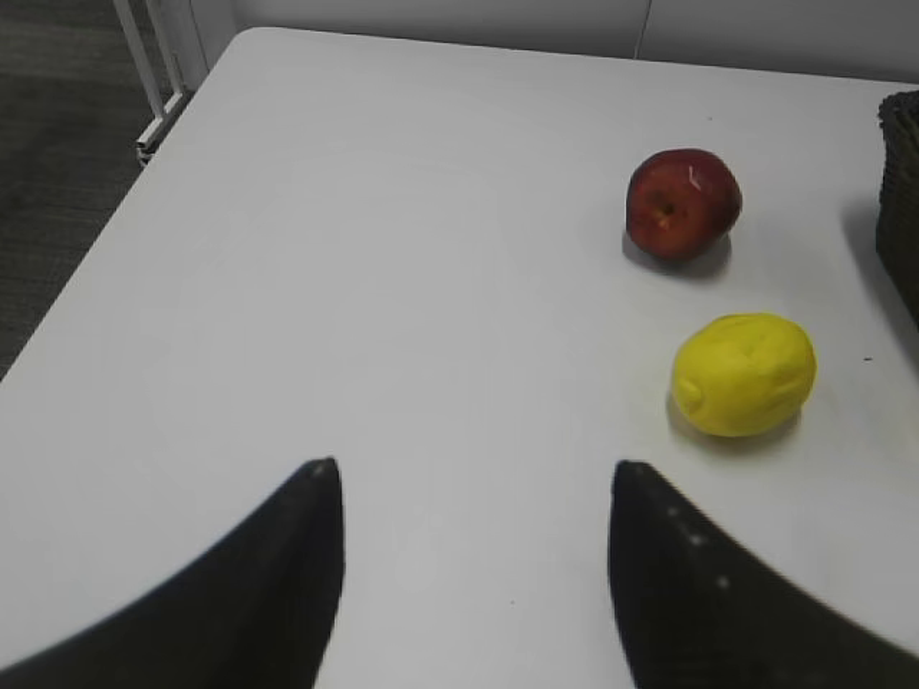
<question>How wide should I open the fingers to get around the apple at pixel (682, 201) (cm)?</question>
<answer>6.6 cm</answer>
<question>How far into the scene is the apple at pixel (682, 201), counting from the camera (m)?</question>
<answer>0.416 m</answer>
